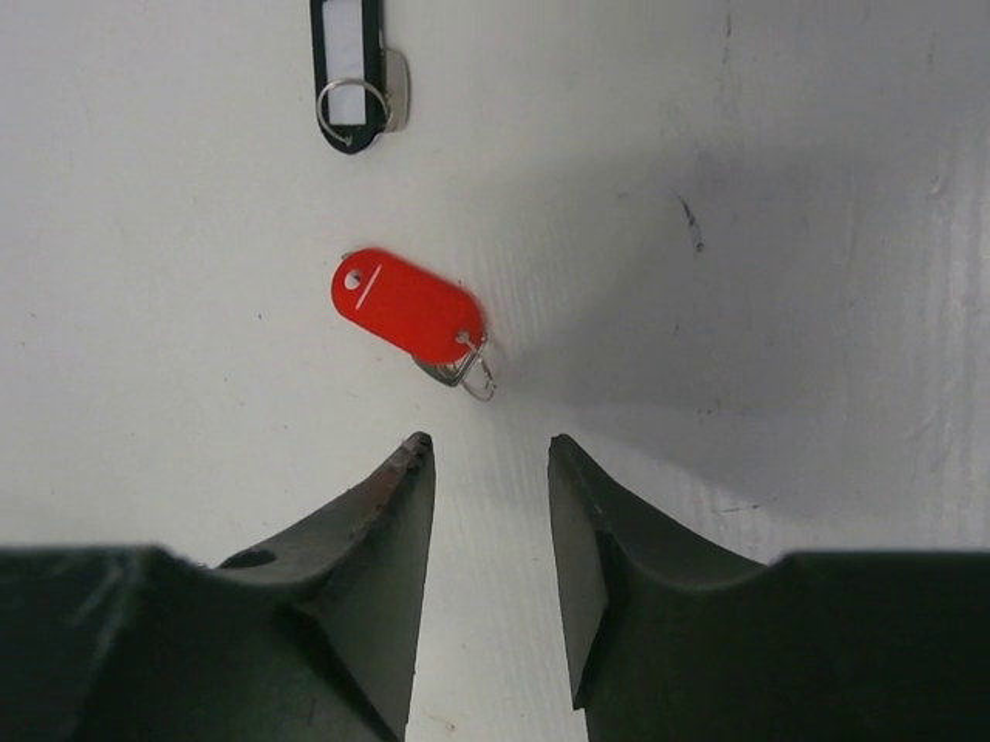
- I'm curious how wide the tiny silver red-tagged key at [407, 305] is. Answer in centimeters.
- 2.3 centimeters
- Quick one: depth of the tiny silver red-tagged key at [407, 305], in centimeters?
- 16.8 centimeters
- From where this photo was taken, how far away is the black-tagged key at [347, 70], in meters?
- 0.155 meters
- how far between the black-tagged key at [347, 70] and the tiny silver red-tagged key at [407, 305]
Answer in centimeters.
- 6.3 centimeters
